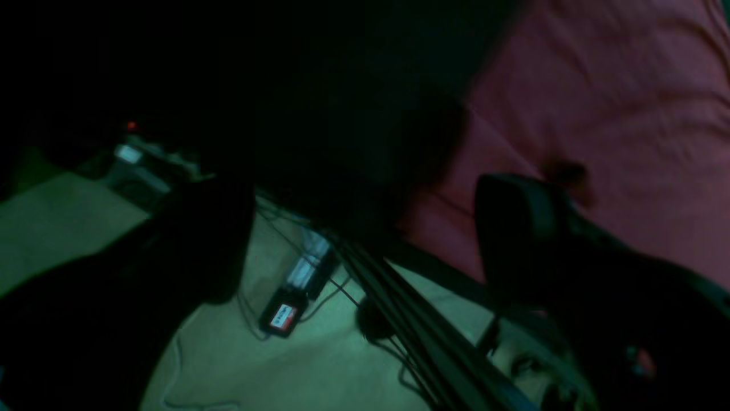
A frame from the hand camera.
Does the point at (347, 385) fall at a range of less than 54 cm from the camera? No.
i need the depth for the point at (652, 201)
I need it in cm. 27.8 cm.
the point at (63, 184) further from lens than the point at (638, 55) Yes.
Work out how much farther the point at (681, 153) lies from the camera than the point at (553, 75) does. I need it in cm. 8.1 cm.
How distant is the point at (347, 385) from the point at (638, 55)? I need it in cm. 118.4 cm.
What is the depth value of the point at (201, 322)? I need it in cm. 87.2 cm.
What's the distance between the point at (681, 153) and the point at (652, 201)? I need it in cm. 4.8 cm.
